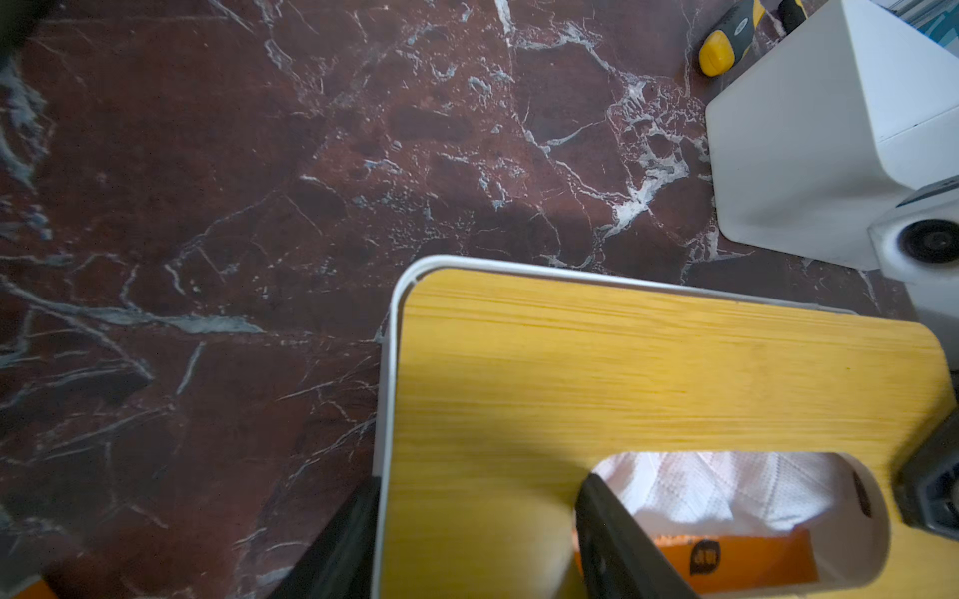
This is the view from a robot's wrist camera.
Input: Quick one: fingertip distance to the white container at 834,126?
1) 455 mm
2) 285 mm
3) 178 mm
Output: 2) 285 mm
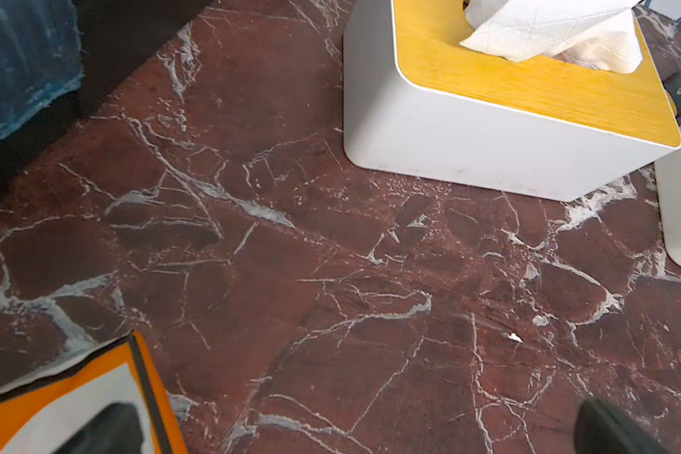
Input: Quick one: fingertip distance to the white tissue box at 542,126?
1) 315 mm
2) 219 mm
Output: 2) 219 mm
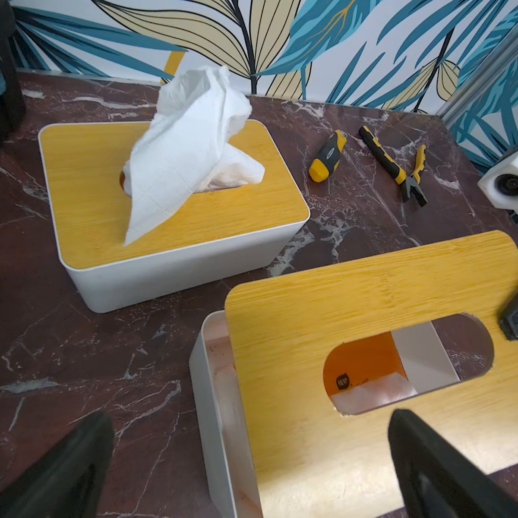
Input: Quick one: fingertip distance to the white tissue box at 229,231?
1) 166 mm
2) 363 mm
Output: 1) 166 mm
